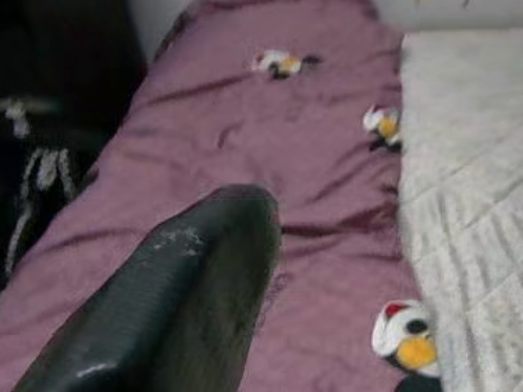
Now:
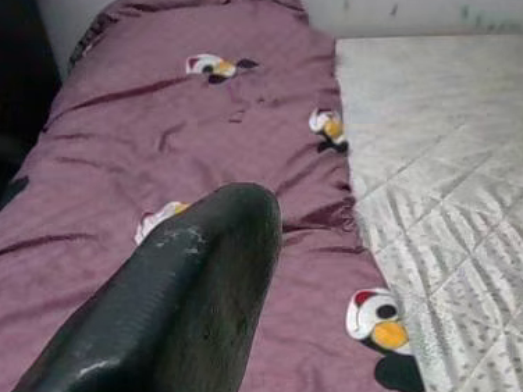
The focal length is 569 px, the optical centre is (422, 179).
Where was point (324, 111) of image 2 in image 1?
[381, 109]
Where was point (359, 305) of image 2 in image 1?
[388, 317]
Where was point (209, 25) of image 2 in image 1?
[279, 22]
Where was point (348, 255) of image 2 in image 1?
[384, 262]
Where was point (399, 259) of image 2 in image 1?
[441, 269]
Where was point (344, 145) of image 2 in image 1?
[398, 144]
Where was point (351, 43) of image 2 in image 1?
[419, 38]
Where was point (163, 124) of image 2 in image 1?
[225, 121]
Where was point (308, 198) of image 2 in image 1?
[351, 200]
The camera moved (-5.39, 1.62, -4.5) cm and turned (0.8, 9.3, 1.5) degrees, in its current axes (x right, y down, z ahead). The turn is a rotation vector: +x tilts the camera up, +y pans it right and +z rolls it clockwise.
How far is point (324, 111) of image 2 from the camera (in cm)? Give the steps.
Match in image 1: (381, 109)
Lens distortion: small
Without the rotation = (381, 109) rotated by (-0.8, -9.3, -1.5) degrees = (285, 118)
Parallax in x = 285 - 324 = -39 px
Pixels from centre = 285 - 422 = -137 px
Depth = (focal length * move right - pixels from centre * move ahead) / parallax = (569 * (-5.39) - (-137) * (-4.5)) / (-39) = (-3066.91 - 616.5) / (-39) = -3683.41 / (-39) = 94.4 cm
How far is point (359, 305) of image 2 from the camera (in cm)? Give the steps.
Match in image 1: (388, 317)
Lens distortion: small
Without the rotation = (388, 317) rotated by (-0.8, -9.3, -1.5) degrees = (297, 331)
Parallax in x = 297 - 359 = -62 px
Pixels from centre = 297 - 422 = -125 px
Depth = (focal length * move right - pixels from centre * move ahead) / parallax = (569 * (-5.39) - (-125) * (-4.5)) / (-62) = (-3066.91 - 562.5) / (-62) = -3629.41 / (-62) = 58.5 cm
